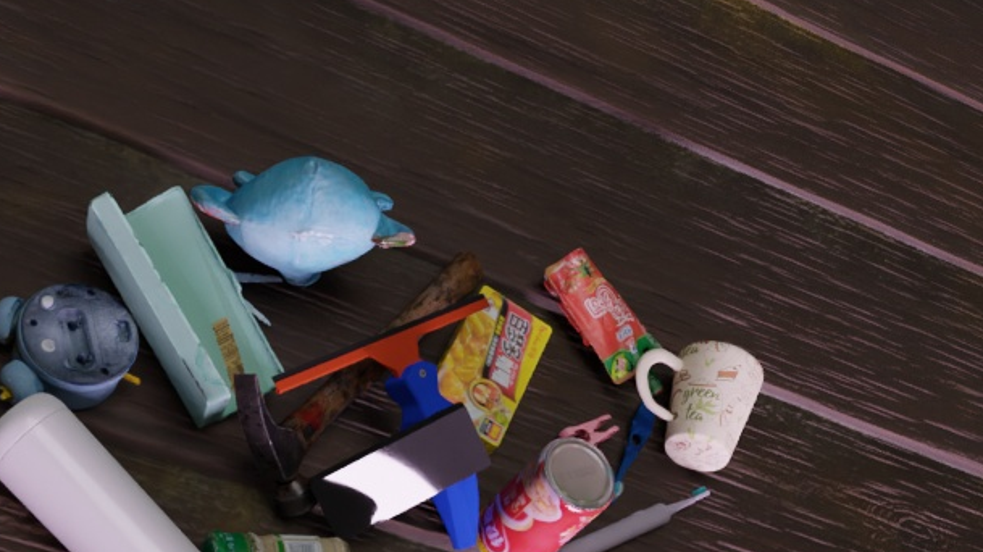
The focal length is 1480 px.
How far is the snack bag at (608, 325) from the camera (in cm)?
137.6
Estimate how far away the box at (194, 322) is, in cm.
115.3
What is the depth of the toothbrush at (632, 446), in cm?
132.4
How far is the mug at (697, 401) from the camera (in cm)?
134.2
